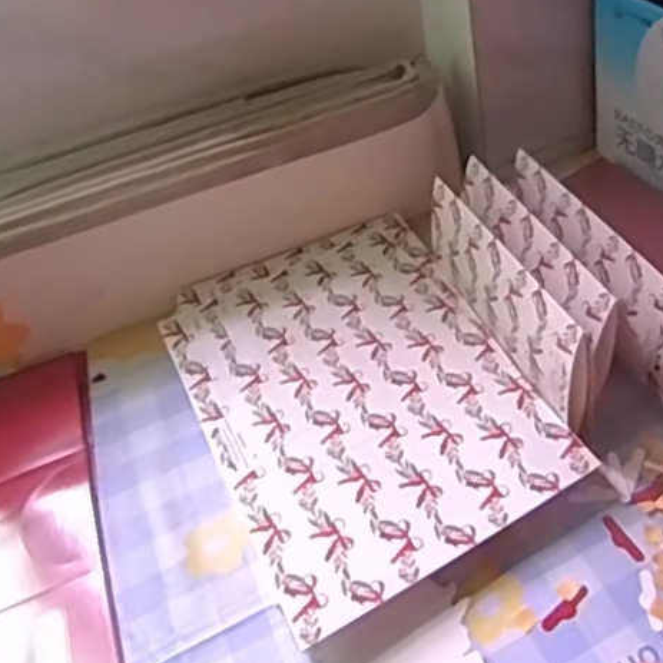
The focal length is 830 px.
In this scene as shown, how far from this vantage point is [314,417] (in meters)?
0.517

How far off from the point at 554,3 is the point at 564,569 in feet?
1.325

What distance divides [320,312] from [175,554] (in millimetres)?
172

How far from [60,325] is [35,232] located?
0.075 m

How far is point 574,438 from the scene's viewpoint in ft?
1.518

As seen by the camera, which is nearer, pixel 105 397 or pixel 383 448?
pixel 383 448

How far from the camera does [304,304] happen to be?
1.934ft

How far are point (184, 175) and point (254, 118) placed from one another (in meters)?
0.069

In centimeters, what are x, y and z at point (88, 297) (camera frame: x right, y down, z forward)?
(-16.6, -2.9, 61.7)

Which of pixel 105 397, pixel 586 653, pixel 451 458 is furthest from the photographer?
pixel 105 397

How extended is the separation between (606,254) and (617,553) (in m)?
0.166

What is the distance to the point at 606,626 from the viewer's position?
1.353 feet

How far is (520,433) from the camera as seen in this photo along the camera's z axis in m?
0.476

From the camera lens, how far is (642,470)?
1.497 feet

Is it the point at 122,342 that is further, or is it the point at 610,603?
the point at 122,342

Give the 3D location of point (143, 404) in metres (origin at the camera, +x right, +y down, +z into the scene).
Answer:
(-0.117, 0.042, 0.580)

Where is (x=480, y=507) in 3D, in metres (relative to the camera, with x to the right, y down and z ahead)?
(0.080, 0.088, 0.450)

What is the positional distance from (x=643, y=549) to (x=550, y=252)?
16.9 cm

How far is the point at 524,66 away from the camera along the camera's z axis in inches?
23.94

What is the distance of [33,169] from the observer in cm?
62.0

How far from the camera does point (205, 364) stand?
567mm

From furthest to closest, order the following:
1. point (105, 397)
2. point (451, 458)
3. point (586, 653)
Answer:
point (105, 397)
point (451, 458)
point (586, 653)
